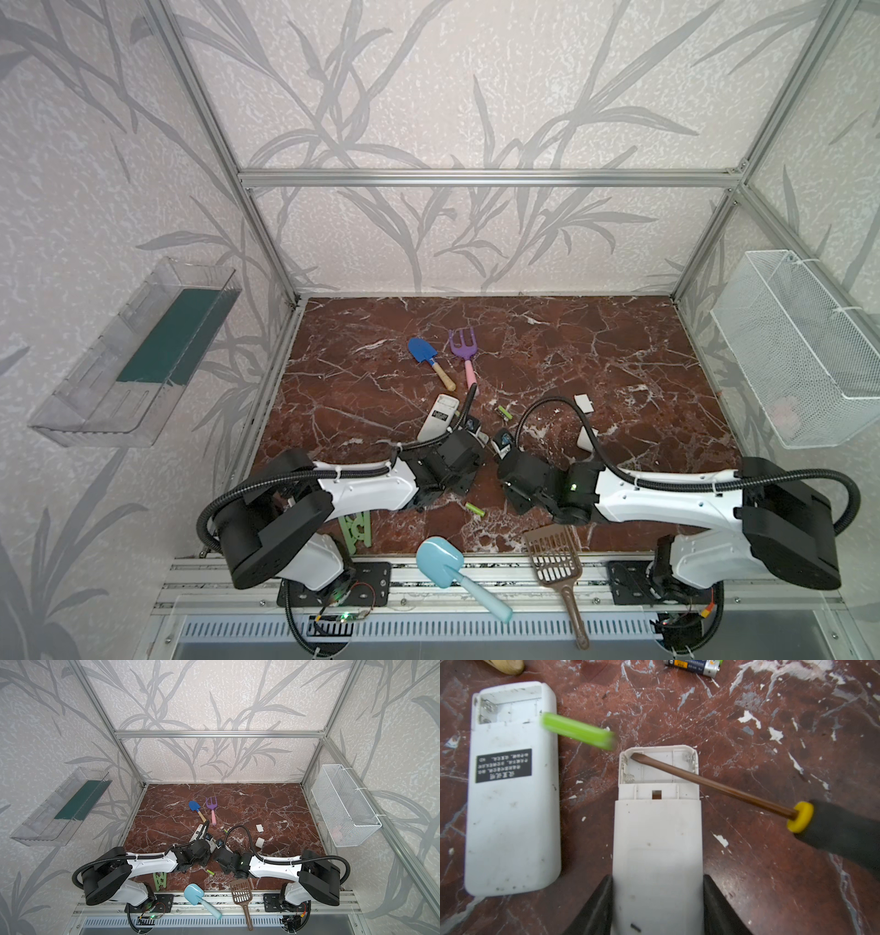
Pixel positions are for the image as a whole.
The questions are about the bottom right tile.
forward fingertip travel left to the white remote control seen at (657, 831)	0.4 inches
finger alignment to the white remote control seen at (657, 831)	0.0 inches right, then 1.3 inches up
